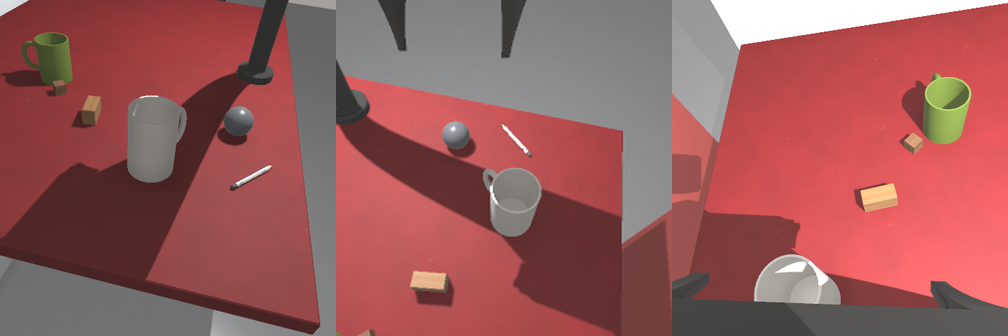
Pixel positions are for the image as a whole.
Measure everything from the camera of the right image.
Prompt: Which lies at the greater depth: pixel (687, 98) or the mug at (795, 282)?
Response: pixel (687, 98)

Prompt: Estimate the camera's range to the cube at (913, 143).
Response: ~51.9 centimetres

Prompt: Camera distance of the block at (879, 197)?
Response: ~47.3 centimetres

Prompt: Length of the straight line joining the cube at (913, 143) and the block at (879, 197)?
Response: ~11.5 centimetres

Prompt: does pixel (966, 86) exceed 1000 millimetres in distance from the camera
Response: no

